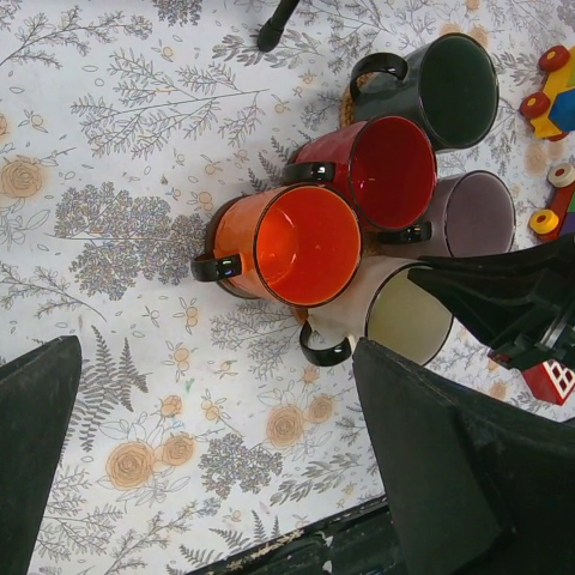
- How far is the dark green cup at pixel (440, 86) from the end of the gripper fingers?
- 35.2 cm.
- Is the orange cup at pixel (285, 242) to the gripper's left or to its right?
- Right.
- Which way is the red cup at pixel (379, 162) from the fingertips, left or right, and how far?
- 13.7 cm to the right.
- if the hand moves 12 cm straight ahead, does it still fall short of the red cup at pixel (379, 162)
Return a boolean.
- True
